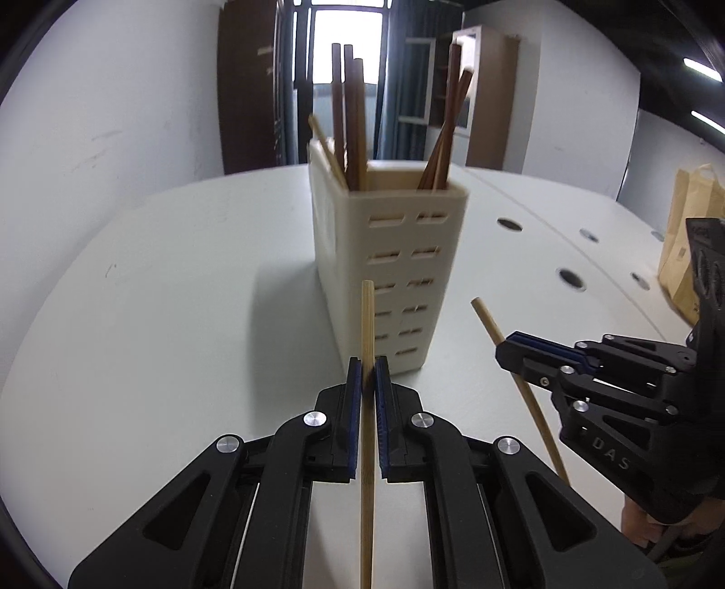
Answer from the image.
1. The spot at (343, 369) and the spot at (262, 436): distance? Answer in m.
around 0.089 meters
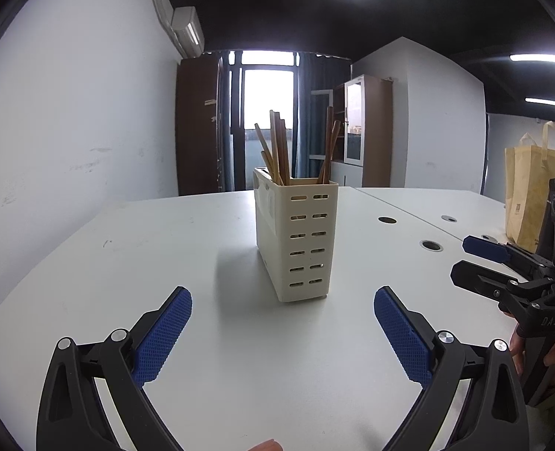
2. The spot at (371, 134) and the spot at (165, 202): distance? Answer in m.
around 2.018 meters
